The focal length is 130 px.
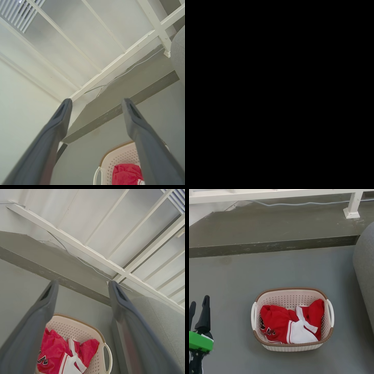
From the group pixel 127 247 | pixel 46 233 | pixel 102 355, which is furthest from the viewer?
pixel 127 247

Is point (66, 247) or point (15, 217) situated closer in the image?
point (15, 217)

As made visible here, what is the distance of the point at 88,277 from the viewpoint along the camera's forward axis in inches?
35.79

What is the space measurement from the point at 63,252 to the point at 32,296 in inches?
17.53

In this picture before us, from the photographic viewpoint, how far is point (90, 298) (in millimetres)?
874

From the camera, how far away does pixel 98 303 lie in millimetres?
902

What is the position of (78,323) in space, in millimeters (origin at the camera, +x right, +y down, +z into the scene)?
(-55, 165, 500)

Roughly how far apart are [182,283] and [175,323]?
2.419 feet

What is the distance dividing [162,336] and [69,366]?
1.231 ft

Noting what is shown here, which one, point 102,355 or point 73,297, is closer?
point 102,355

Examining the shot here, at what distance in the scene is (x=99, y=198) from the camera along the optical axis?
80.9cm

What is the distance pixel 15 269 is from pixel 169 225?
1.08 metres

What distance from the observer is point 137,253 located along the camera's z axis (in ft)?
3.59

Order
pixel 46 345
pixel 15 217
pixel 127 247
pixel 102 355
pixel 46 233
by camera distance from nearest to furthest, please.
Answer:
1. pixel 46 345
2. pixel 102 355
3. pixel 15 217
4. pixel 46 233
5. pixel 127 247

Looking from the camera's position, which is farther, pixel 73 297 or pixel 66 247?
pixel 66 247

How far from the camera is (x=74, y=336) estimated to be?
20.67 inches

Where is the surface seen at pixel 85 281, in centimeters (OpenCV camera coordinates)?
(-5.2, -0.2, 84.6)

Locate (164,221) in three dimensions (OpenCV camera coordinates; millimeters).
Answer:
(515, -430, 931)

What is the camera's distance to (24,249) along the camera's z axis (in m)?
0.67

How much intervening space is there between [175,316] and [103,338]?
1.254 ft

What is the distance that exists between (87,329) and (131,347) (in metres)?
0.48

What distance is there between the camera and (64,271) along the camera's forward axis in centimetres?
77.2

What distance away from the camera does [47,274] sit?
0.70m
